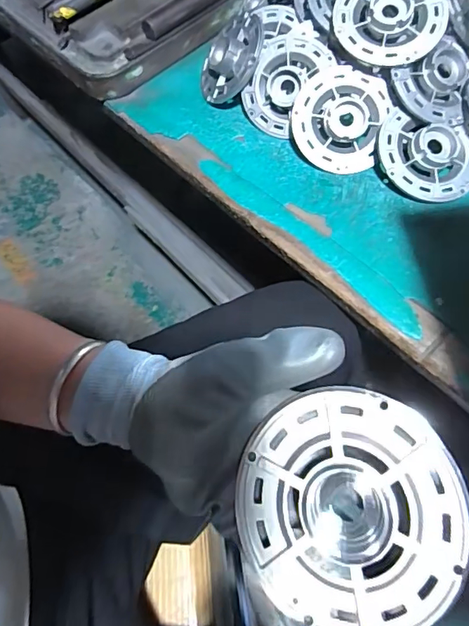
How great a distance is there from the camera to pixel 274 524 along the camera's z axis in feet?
0.892

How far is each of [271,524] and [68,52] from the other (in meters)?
0.591

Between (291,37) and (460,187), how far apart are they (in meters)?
0.245

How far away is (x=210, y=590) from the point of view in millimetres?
551

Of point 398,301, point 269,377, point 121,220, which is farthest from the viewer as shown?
point 121,220

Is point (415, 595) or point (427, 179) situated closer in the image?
point (415, 595)

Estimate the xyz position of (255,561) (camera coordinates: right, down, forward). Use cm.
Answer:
(1.1, 11.8, 27.2)

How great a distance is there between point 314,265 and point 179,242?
24.66 inches

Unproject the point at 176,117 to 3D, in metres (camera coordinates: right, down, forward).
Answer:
(-0.070, -0.243, 0.545)

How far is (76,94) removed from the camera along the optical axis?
1.605 metres

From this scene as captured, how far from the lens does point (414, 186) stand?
0.464m

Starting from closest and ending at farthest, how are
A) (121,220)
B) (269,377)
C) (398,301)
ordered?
(269,377), (398,301), (121,220)

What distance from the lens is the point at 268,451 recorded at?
0.275 m

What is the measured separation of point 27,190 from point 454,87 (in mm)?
1309

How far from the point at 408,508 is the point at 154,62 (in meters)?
0.547

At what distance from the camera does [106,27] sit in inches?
21.16

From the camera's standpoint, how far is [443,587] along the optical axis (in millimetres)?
252

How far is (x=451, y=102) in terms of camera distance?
0.457 metres

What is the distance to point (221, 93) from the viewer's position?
1.730 feet

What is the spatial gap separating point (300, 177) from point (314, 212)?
0.154 feet

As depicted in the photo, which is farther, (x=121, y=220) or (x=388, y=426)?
(x=121, y=220)

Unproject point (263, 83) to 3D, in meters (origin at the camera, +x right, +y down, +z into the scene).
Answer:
(0.034, -0.264, 0.500)

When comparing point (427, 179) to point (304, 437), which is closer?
point (304, 437)
